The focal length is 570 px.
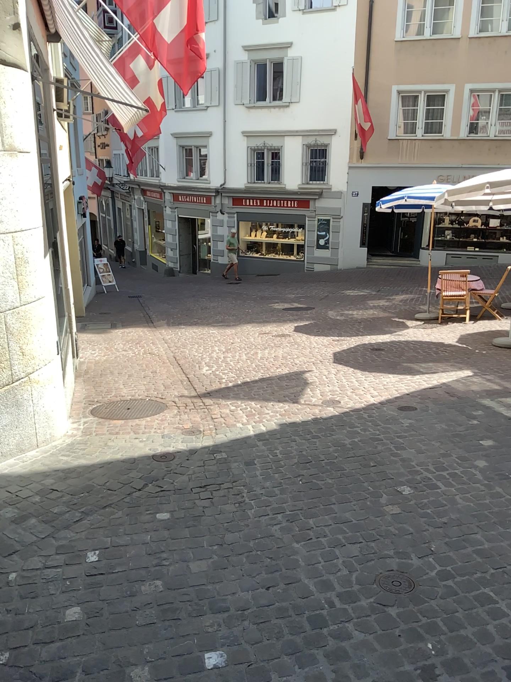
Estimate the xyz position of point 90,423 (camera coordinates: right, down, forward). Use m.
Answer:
(-1.37, 0.70, 4.67)

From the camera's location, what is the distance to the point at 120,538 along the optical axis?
3.04 m

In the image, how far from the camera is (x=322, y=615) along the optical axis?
2410 millimetres

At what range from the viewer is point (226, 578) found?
106 inches

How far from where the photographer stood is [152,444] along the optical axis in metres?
4.36

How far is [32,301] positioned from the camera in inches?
159

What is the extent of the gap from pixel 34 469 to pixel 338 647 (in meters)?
2.42

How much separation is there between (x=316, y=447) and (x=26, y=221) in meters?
2.61

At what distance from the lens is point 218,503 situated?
135 inches

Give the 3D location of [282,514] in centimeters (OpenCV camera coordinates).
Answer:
(15, 101, 329)

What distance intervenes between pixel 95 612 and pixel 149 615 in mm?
237

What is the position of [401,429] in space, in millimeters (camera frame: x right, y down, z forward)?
(1165, 720, 4547)

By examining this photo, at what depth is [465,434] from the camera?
4371 mm

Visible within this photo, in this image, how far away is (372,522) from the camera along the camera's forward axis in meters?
3.14

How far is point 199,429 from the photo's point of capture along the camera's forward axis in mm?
4715

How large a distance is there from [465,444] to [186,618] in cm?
257

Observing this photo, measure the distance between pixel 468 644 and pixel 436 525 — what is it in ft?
3.05

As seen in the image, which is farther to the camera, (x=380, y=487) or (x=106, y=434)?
(x=106, y=434)

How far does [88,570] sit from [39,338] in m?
1.98
